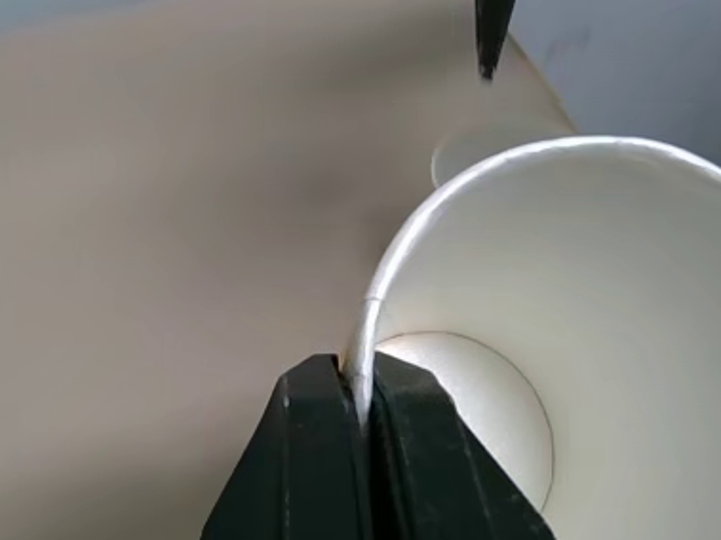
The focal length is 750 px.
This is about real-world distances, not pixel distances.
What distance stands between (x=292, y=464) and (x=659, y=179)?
0.06 m

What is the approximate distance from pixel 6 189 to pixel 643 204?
46.6 cm

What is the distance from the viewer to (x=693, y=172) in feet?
0.33

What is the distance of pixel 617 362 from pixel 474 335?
0.03 meters

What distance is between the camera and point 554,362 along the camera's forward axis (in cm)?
15.2

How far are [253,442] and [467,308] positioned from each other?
8.3 centimetres

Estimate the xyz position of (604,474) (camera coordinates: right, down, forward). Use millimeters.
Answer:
(46, 39, 147)

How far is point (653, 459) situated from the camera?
137 mm

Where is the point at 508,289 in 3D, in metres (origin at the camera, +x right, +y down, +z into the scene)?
(0.026, 0.004, 0.139)

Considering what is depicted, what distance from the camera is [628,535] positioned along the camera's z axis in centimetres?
13.5

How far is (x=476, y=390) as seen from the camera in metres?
0.16

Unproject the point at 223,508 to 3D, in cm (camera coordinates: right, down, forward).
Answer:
(-1.2, 2.1, 6.4)

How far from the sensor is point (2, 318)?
0.41 m

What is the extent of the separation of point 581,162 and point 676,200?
0.02 meters

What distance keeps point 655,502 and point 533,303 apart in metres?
0.04

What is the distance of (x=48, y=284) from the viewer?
0.42 metres

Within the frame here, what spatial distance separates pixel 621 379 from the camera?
0.14 meters

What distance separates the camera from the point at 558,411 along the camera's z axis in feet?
0.52
